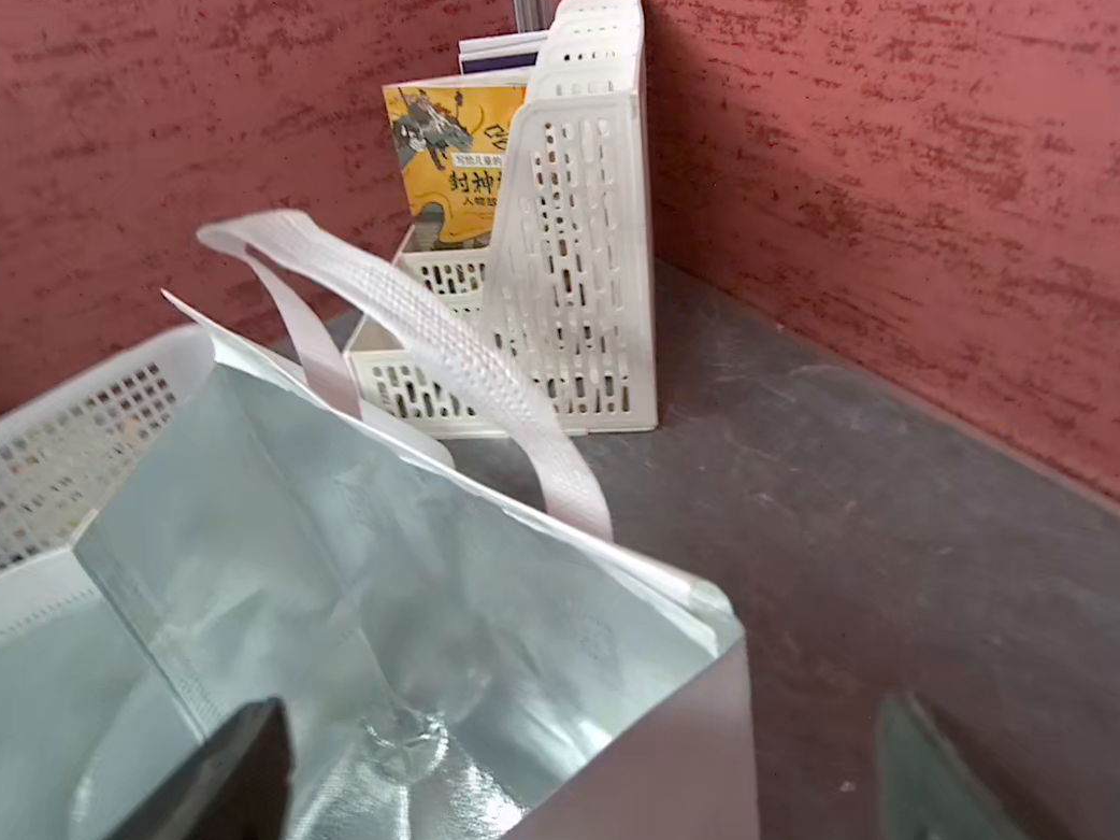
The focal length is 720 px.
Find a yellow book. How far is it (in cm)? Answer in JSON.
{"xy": [454, 114], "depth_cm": 67.6}
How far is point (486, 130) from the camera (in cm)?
67.5
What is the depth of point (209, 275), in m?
0.791
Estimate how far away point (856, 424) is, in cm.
60.0
